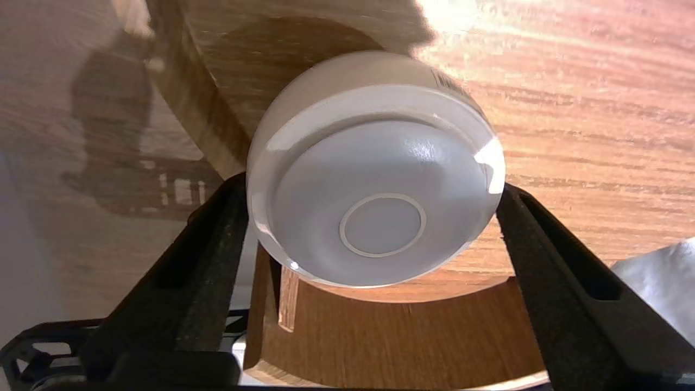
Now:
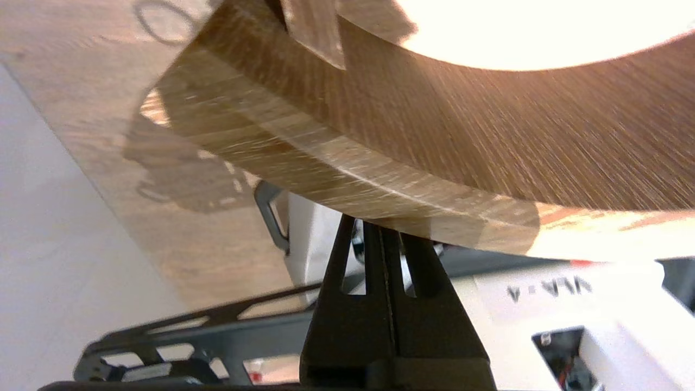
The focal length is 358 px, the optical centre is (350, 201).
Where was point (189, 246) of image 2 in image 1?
[93, 243]
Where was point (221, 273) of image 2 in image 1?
[118, 277]
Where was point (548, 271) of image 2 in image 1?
hidden
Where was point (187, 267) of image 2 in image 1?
[82, 264]
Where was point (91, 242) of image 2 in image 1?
out of view
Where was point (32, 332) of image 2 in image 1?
out of view
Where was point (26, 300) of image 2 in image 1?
out of view
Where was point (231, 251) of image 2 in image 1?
[137, 257]
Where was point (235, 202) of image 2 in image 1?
[157, 213]
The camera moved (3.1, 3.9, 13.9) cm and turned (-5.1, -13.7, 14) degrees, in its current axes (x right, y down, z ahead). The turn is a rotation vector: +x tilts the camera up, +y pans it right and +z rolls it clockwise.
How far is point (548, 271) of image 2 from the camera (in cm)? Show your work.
Same point in image 1: hidden, so can't triangulate
Depth by eye: about 29.5 cm
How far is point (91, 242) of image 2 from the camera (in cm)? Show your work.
Same point in image 1: out of view, so can't triangulate
Depth by eye: about 85.7 cm
